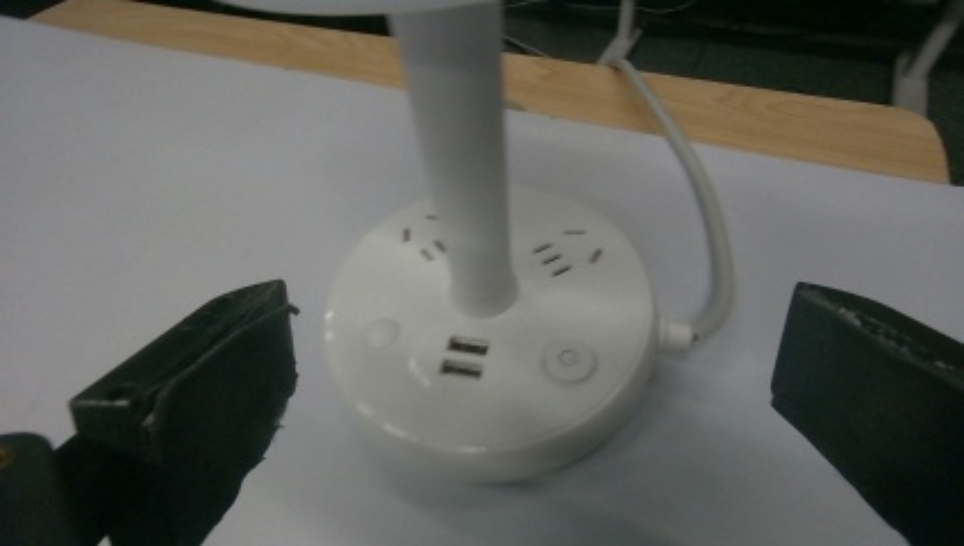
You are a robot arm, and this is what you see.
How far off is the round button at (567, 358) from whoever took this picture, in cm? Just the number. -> 15.4
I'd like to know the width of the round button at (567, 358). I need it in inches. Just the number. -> 0.6
